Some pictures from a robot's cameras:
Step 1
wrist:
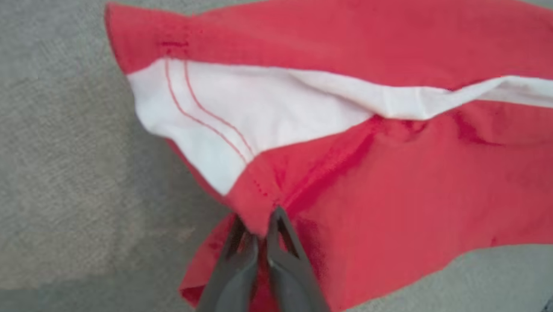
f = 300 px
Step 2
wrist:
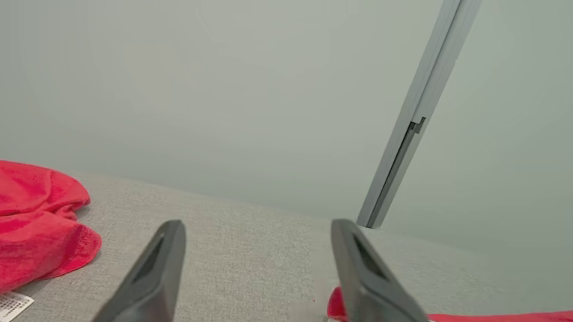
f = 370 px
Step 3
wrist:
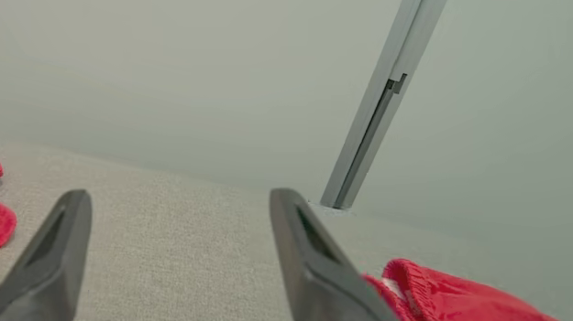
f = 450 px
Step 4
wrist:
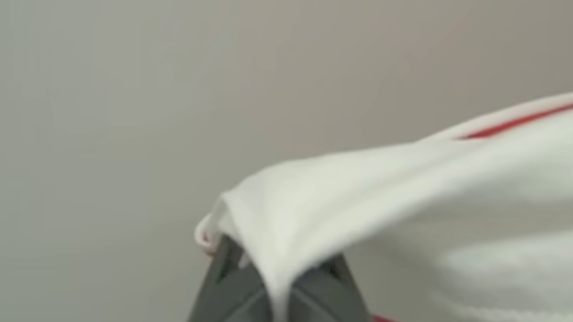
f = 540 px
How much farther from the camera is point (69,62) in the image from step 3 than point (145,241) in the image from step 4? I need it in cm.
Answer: 26.4 cm.
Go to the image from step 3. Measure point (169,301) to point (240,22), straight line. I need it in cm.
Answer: 50.3 cm.
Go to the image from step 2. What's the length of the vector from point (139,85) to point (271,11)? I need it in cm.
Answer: 27.3 cm.
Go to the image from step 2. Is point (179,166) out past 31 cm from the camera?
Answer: Yes.
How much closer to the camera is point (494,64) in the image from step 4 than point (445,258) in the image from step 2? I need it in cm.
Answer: 9.2 cm.
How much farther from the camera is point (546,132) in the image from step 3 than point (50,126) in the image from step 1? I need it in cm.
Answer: 76.6 cm.
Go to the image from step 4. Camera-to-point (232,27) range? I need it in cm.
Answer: 32.9 cm.
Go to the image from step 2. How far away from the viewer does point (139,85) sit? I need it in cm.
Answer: 67.4 cm.
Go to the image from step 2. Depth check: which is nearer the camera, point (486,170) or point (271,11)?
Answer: Point (271,11).
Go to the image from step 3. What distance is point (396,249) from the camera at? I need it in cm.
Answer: 48.5 cm.
